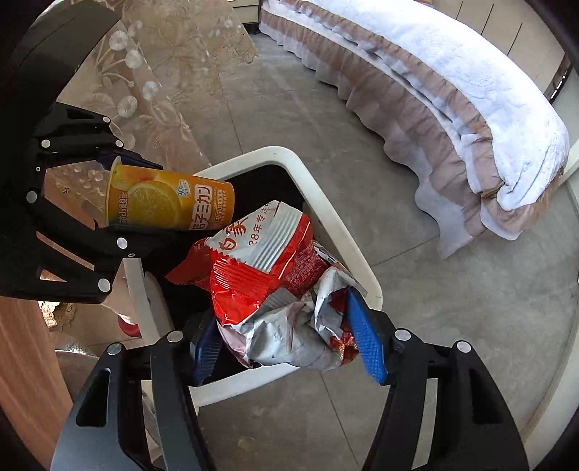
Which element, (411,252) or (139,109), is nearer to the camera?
(139,109)

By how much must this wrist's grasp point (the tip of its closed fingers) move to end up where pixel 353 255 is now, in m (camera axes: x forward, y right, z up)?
(0.054, 0.053, 0.022)

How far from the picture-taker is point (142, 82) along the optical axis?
0.491 feet

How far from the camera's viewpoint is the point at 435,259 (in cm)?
49.7

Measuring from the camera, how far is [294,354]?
0.259ft

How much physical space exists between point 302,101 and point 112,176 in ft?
2.61

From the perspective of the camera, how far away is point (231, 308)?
0.08 m

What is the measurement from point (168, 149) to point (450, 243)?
575 mm

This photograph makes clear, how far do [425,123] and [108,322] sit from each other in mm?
899

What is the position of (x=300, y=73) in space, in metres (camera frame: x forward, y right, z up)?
(0.818, 0.054, 0.754)

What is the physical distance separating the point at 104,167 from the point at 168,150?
140 mm

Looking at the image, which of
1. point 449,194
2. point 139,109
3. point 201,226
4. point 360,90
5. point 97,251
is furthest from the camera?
point 360,90

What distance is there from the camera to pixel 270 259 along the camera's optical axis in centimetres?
8.3

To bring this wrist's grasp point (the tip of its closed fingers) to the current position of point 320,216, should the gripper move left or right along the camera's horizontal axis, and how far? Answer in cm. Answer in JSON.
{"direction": "right", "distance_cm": 2.8}

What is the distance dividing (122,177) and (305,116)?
2.333ft

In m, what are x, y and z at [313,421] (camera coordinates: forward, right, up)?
(0.343, 0.052, -0.379)

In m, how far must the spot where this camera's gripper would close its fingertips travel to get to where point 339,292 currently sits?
0.04

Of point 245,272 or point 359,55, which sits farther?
point 359,55

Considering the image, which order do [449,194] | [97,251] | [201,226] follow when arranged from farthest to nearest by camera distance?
[449,194]
[201,226]
[97,251]

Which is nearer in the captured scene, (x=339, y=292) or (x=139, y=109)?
(x=339, y=292)

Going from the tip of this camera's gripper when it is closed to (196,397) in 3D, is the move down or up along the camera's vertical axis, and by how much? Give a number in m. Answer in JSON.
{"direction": "down", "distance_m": 0.089}

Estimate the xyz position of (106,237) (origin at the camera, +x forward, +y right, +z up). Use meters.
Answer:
(0.086, -0.093, 0.000)

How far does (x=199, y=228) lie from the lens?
0.14 metres

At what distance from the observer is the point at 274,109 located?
0.68 metres

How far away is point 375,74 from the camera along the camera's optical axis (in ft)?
1.57

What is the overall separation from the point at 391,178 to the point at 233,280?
0.63 meters

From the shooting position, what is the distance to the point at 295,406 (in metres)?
0.36
